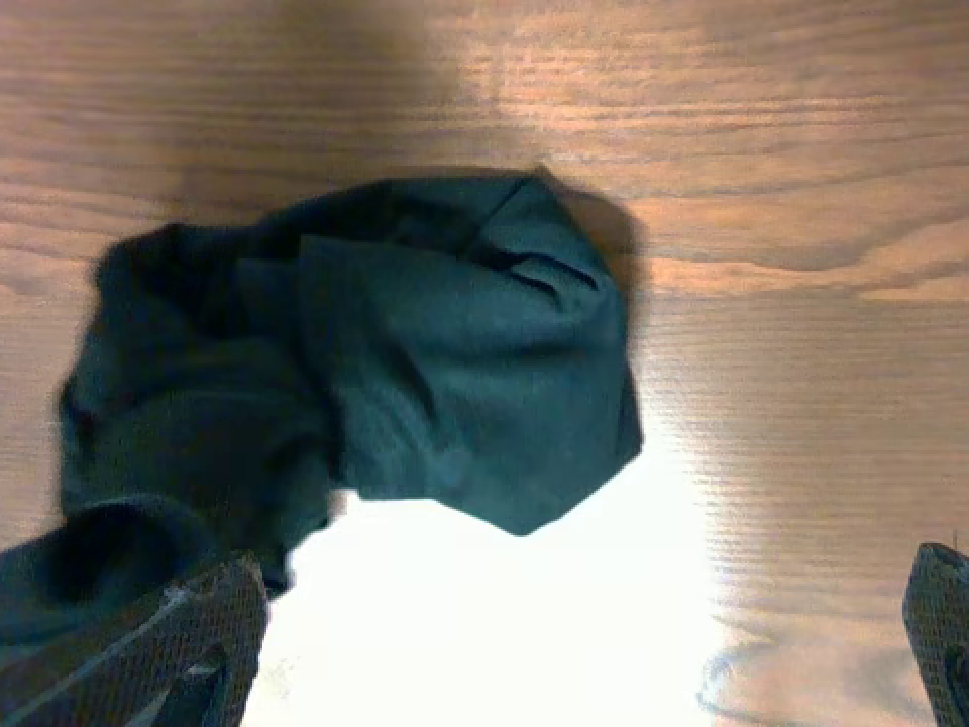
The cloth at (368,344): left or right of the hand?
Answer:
left
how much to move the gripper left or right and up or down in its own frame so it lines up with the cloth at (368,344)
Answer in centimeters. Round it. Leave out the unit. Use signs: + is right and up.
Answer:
-10, -5
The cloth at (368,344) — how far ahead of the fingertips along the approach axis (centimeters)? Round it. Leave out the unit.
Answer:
21
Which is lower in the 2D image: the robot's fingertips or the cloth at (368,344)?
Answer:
the robot's fingertips
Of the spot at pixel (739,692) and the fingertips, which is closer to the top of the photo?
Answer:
the fingertips
